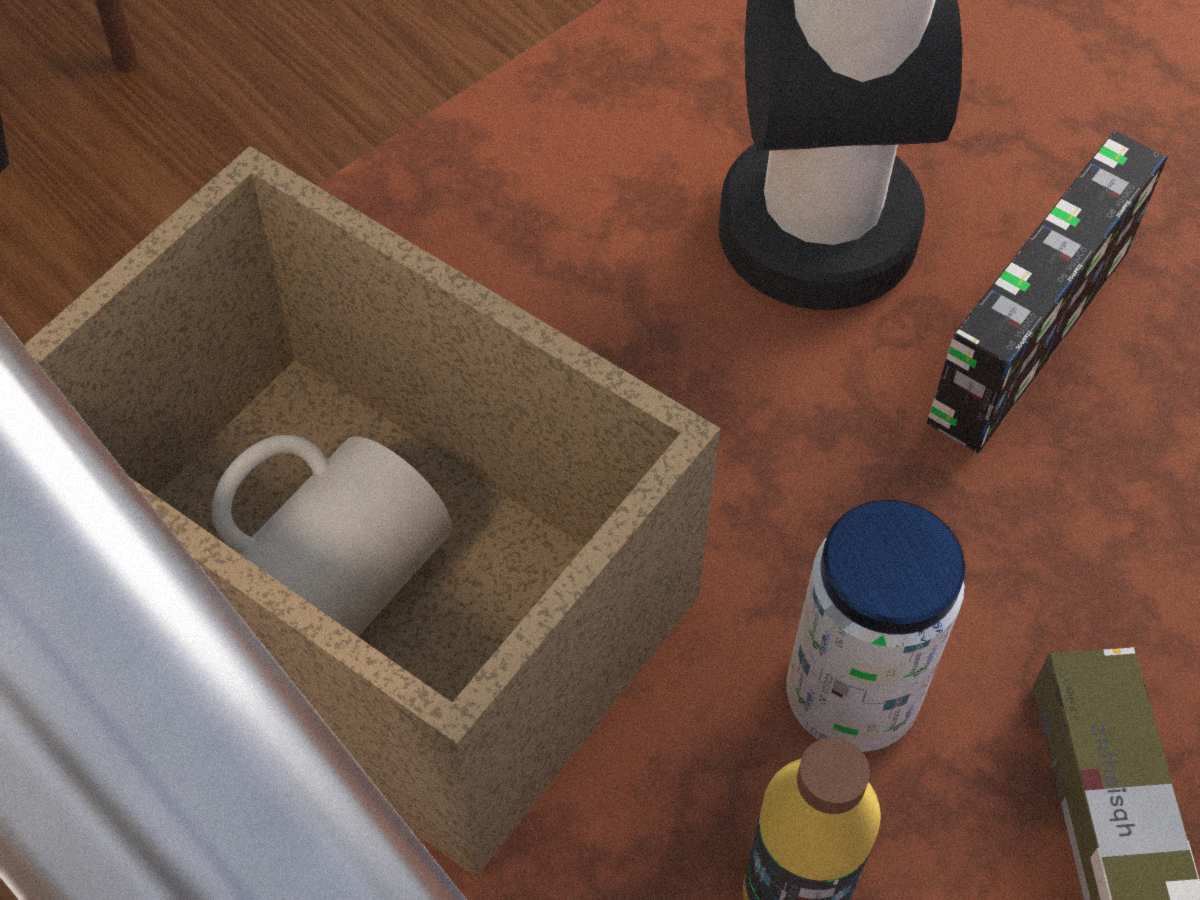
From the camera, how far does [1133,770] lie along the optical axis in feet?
2.885

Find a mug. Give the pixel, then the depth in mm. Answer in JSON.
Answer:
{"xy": [340, 526], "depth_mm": 905}

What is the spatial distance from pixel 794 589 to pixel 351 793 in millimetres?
635

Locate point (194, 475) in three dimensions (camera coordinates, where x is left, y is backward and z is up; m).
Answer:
(0.234, -1.010, -0.015)

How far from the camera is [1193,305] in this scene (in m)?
1.090

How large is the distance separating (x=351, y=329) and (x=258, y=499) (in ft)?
0.375

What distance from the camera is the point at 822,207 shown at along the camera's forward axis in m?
1.040

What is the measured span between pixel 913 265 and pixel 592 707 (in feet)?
1.239

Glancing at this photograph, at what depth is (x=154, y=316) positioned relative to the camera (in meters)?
0.909

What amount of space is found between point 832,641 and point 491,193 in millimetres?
432

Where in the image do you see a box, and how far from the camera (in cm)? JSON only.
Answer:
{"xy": [1044, 291], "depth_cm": 97.9}

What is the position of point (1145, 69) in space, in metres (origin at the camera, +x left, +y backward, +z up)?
(-0.374, -1.199, 0.261)

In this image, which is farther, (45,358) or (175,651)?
(45,358)

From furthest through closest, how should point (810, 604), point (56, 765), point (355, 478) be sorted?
point (355, 478)
point (810, 604)
point (56, 765)

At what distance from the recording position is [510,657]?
0.766 metres

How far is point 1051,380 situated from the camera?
3.470 feet

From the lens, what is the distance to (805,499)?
3.314ft

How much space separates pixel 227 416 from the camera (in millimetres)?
1024

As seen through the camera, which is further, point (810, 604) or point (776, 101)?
point (776, 101)
